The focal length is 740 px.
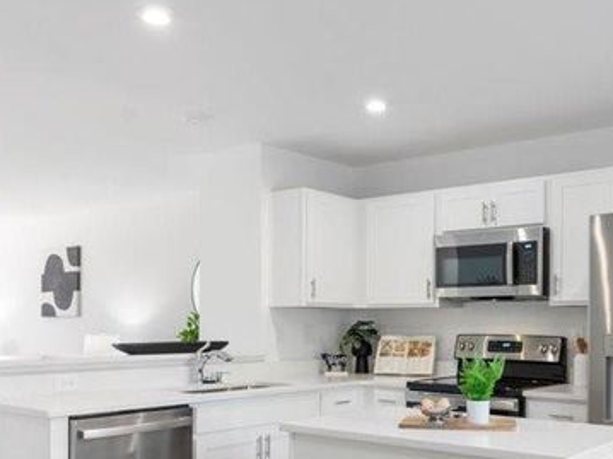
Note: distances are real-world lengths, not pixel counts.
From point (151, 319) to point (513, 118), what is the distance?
435cm

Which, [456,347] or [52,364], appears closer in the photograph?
[52,364]

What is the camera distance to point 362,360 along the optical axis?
515cm

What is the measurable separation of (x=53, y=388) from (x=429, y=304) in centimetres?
221

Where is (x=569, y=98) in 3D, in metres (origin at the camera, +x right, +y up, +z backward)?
(1.35, 0.66, -3.77)

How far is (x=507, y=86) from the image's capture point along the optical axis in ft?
11.9

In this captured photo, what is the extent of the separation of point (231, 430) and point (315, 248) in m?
1.41

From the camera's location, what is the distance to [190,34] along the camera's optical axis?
3202 millimetres

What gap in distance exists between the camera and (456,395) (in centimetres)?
392

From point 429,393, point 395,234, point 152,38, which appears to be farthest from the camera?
point 395,234

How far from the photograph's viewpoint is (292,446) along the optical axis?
8.36 ft

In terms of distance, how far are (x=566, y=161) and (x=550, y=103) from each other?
716mm

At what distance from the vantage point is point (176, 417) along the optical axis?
139 inches

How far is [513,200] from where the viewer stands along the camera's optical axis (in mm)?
4262

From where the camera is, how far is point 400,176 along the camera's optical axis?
5.34 metres

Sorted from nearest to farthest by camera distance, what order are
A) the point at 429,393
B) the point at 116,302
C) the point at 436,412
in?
1. the point at 436,412
2. the point at 429,393
3. the point at 116,302

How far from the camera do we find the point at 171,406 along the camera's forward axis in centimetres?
351

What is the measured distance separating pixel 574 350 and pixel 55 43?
3.11m

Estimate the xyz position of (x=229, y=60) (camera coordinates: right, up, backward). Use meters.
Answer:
(-0.32, 0.72, -3.46)

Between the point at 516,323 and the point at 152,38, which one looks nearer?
the point at 152,38

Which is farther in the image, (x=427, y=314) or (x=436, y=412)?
(x=427, y=314)

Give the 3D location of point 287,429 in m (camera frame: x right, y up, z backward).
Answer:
(-0.06, -0.68, -2.49)

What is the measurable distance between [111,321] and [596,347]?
552 cm
